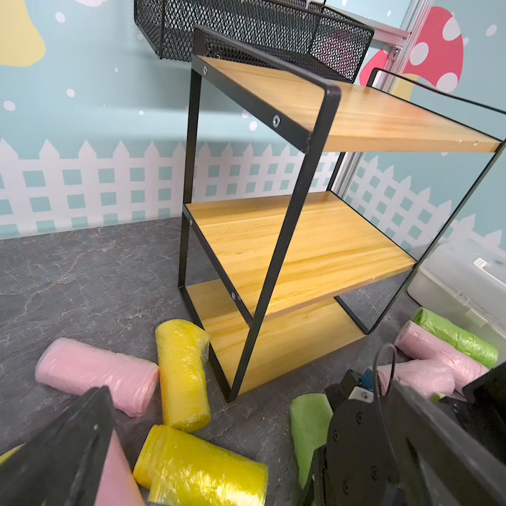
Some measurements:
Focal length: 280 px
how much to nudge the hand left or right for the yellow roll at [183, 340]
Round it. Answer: left 8 cm
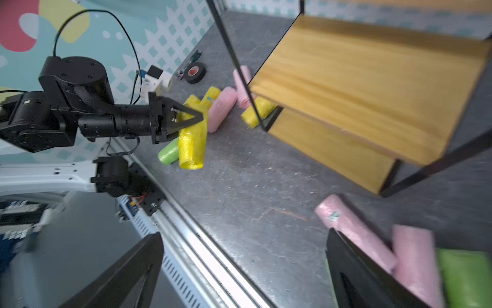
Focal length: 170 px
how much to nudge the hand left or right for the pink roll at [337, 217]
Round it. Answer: right 18 cm
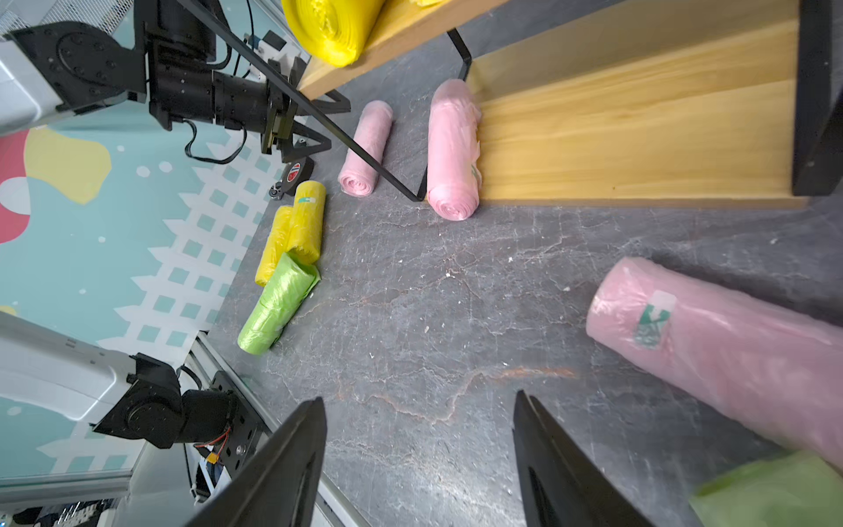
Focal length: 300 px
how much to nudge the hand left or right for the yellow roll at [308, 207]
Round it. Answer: left 18 cm
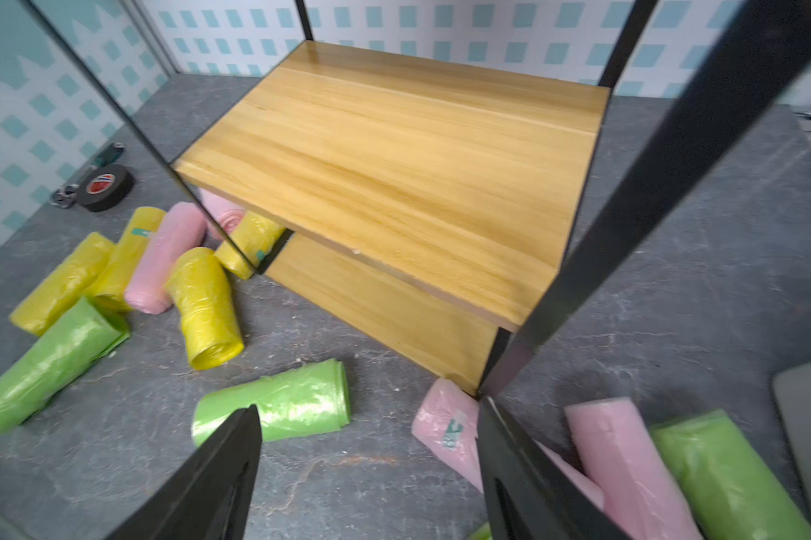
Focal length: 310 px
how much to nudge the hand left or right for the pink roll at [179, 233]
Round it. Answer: left 25 cm
